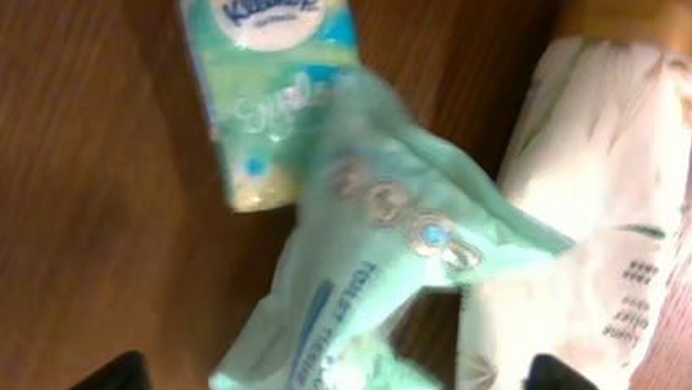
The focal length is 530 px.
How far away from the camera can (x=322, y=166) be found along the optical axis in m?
0.168

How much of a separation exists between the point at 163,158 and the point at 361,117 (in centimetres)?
8.6

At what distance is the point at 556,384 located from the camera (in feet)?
0.272

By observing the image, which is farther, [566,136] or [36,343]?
[36,343]

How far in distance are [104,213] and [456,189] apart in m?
0.136

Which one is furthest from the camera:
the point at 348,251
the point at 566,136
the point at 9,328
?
the point at 9,328

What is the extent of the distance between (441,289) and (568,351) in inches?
2.16

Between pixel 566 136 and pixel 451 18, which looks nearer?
pixel 566 136

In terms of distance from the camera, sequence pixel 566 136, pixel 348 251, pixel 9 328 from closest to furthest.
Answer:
pixel 348 251
pixel 566 136
pixel 9 328

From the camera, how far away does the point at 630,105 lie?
6.78 inches

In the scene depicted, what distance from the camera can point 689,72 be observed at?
0.571ft

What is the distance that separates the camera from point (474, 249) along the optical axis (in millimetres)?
148

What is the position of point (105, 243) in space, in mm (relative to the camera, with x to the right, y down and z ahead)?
(-94, 19, 205)

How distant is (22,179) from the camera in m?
0.200

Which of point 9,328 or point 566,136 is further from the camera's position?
point 9,328

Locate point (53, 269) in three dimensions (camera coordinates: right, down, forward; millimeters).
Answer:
(-114, 29, 204)

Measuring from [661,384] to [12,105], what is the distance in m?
0.291

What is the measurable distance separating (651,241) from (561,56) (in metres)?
0.069

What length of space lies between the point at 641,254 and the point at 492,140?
0.069 meters

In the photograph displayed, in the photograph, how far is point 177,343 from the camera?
0.211 meters

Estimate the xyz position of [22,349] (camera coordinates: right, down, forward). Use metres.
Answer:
(-0.126, 0.060, 0.204)

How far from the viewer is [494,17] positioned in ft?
0.702

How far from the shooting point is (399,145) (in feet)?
0.521
